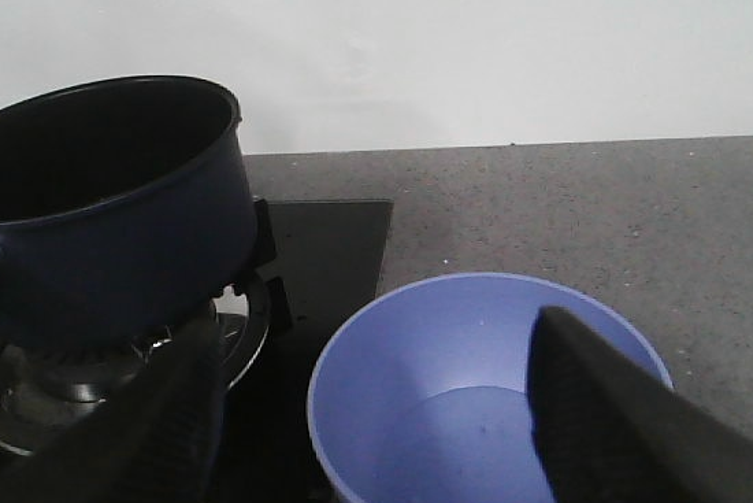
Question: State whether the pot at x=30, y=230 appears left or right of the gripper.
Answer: Left

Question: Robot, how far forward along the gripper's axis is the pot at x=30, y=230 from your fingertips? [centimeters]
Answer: Approx. 17.4 cm

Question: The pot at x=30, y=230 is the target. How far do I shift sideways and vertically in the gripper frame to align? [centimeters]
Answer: 15.1 cm to the left, then 5.5 cm down

